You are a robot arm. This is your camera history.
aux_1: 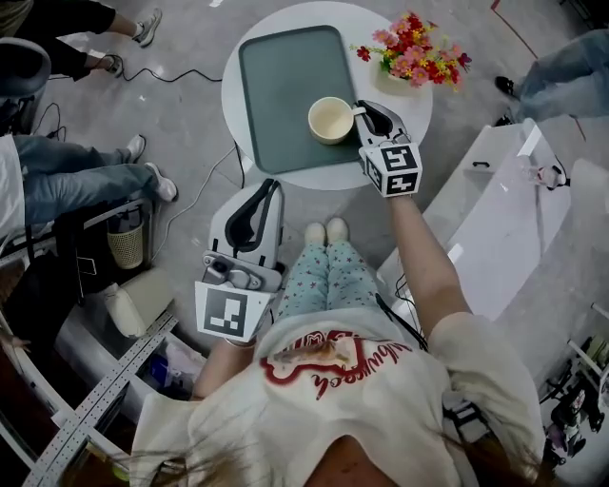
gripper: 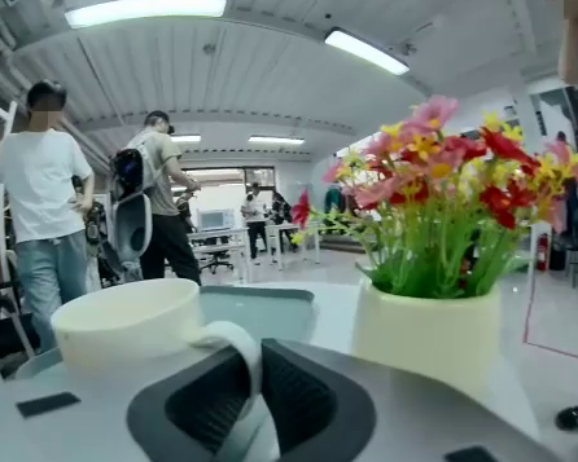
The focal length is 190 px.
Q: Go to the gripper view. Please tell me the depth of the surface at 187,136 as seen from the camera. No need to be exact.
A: It's 10 feet away.
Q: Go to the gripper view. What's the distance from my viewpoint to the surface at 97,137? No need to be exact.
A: It's 8 feet away.
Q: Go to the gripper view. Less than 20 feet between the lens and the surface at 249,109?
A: yes
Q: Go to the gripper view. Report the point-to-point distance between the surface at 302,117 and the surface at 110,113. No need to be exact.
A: Roughly 12 feet in a straight line.
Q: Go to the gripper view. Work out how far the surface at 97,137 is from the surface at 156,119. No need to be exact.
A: Just about 9 feet.
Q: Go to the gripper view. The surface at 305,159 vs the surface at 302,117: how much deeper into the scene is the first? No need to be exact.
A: Estimated 7 feet.
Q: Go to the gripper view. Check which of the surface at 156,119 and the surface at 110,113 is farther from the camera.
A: I think the surface at 110,113.
